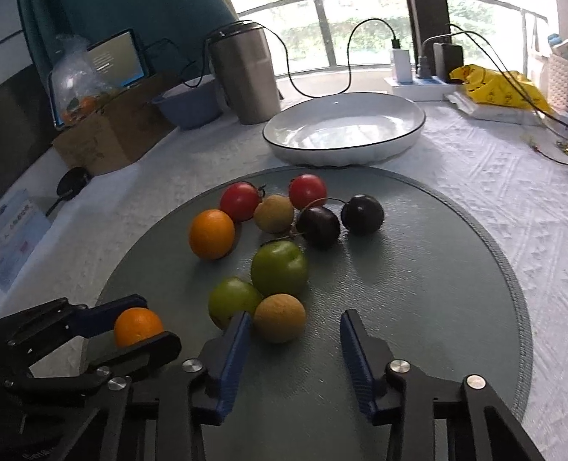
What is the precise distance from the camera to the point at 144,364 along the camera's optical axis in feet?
0.336

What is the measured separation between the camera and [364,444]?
3.09 inches

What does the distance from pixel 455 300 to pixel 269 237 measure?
0.127m

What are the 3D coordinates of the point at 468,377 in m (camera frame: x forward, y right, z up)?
(0.059, 0.059, -0.046)

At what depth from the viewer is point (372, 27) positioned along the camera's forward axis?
44.14 inches

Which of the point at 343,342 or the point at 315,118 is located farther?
the point at 315,118

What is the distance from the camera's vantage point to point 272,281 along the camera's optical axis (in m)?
0.130

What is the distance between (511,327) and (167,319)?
0.205 m

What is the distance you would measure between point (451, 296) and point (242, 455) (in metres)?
0.131

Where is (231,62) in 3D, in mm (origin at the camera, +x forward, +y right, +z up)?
(315, -76, 241)

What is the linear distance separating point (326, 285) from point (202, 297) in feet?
0.264

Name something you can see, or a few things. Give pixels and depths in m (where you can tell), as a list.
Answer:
- yellow bag [499, 84]
- white dish [343, 129]: 0.283 m
- cardboard box [106, 135]: 0.366 m

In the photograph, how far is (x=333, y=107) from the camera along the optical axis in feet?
1.039

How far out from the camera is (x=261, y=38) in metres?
0.301

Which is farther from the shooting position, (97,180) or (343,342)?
(97,180)

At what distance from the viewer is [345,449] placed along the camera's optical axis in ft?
0.259

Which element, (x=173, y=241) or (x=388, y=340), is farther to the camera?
(x=173, y=241)

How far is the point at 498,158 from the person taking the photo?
0.610ft
